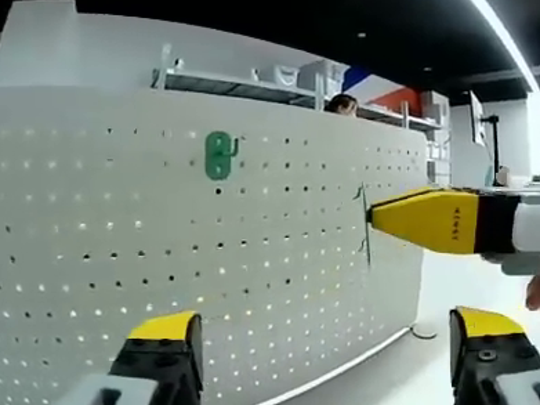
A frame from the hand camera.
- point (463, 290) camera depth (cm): 59.4
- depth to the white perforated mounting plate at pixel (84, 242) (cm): 21.2
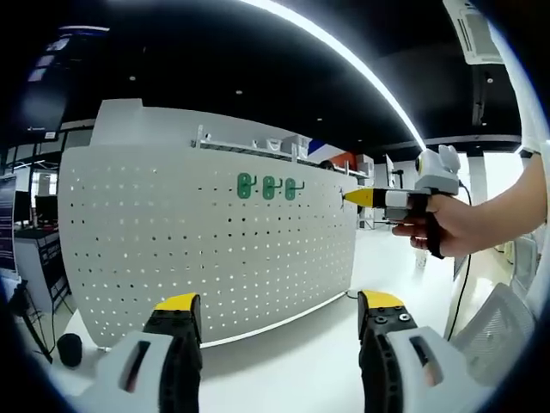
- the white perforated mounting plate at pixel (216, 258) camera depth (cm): 28.6
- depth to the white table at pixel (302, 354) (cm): 26.8
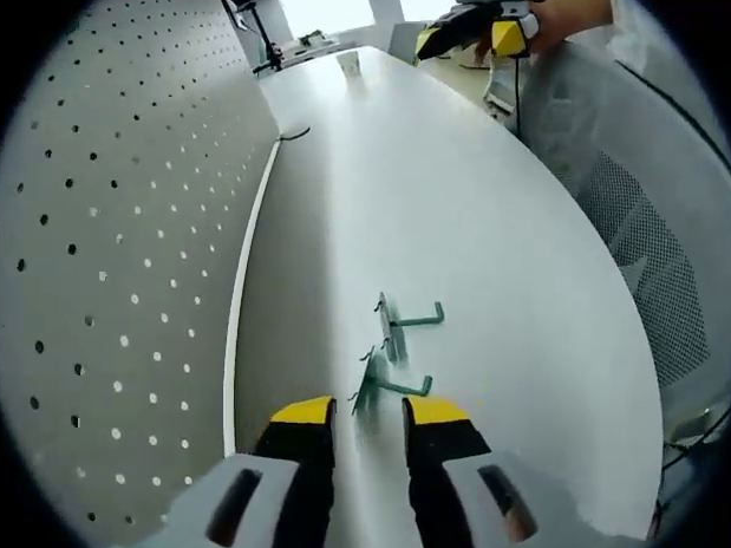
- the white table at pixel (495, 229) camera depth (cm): 19.1
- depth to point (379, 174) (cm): 26.1
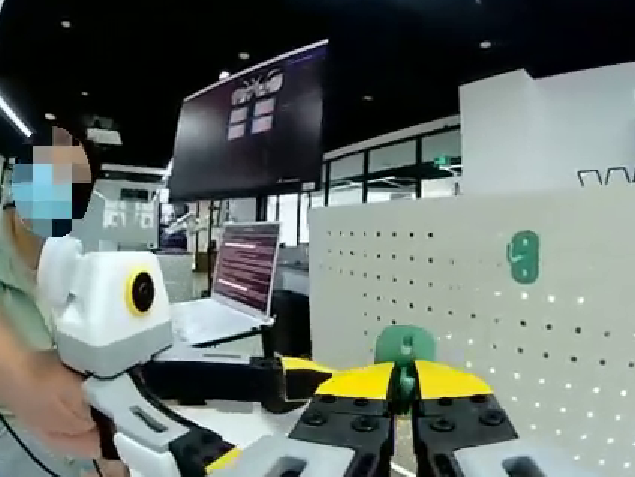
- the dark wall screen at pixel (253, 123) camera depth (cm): 73.5
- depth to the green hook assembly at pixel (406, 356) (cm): 11.7
